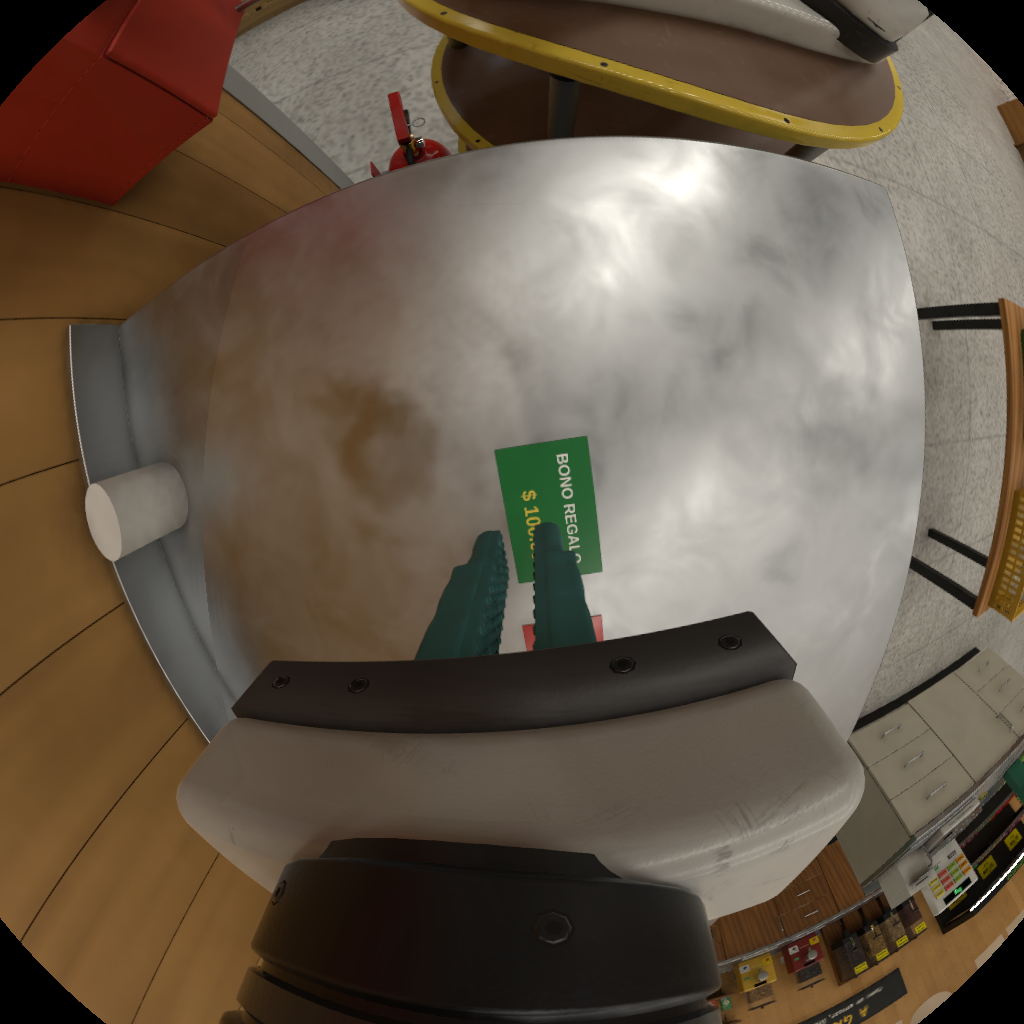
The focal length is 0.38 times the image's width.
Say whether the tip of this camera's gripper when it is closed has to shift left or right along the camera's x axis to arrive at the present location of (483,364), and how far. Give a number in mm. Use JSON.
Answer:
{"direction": "left", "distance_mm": 20}

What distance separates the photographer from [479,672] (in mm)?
69

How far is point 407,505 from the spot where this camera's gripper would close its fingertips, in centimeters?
9.0

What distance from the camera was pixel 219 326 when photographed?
20.6cm

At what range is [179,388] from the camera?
0.220 m

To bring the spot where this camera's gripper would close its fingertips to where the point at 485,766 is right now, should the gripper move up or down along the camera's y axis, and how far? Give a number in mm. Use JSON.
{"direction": "down", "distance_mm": 17}

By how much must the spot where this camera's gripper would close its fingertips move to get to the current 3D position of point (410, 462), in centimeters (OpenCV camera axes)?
(-6.5, -4.8, 4.5)

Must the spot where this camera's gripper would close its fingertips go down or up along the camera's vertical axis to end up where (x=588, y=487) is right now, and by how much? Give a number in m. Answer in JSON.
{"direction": "up", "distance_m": 0.032}

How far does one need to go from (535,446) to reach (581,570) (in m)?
0.083

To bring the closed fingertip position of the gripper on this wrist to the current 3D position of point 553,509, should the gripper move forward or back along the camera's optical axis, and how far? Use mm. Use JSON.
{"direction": "forward", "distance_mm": 47}

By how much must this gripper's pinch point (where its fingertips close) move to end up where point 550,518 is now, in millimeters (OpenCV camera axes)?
(19, -14, 49)

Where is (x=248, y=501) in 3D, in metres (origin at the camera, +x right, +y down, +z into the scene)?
(-0.193, -0.008, 0.244)

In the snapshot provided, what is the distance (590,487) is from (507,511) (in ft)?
0.167

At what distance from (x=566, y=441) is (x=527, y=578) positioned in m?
0.089

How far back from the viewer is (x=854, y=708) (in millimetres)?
281

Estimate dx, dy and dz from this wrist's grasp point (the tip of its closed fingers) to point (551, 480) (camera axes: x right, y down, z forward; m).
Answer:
(0.019, -0.036, 0.042)

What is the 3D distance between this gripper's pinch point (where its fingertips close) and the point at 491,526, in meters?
0.057

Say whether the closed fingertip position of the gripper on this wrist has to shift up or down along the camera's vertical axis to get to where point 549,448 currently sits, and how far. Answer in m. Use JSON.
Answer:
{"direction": "up", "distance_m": 0.054}

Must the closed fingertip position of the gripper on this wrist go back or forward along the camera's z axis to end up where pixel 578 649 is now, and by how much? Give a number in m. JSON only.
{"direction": "back", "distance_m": 0.114}

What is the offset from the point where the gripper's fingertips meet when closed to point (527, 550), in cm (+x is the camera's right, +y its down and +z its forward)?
(0.5, 0.6, 5.6)
